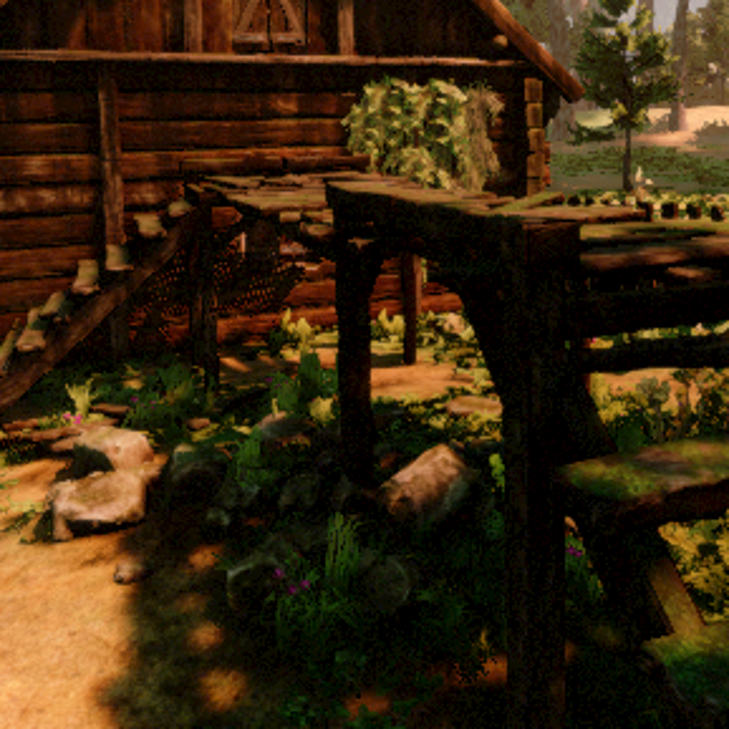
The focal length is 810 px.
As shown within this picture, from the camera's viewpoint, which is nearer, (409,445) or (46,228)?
(409,445)

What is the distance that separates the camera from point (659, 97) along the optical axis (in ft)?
70.0

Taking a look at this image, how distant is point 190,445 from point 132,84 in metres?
5.85

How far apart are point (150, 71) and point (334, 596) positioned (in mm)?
7633

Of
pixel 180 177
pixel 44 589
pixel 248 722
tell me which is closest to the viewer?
pixel 248 722

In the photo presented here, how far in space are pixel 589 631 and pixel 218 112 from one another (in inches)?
317

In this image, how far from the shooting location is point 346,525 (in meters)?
3.96

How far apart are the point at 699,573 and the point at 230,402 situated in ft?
14.3

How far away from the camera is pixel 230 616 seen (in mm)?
4186

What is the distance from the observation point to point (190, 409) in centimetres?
689

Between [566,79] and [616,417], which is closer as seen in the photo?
[616,417]

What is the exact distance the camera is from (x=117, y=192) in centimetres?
971

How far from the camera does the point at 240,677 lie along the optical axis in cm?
386

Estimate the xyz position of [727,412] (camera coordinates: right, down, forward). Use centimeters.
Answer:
(216, 26, 483)

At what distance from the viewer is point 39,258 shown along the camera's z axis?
9.70 metres

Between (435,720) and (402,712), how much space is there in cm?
13

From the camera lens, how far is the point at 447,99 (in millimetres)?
10947

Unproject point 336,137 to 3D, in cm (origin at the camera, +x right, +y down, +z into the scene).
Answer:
(-38, -310, 1061)

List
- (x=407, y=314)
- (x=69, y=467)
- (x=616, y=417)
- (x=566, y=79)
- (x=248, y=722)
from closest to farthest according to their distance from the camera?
1. (x=248, y=722)
2. (x=616, y=417)
3. (x=69, y=467)
4. (x=407, y=314)
5. (x=566, y=79)

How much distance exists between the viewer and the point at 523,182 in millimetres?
11632

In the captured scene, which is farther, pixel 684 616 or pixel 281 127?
pixel 281 127

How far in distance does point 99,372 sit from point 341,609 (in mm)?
6548

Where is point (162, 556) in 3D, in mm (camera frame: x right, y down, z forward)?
(-1059, 957, 4679)
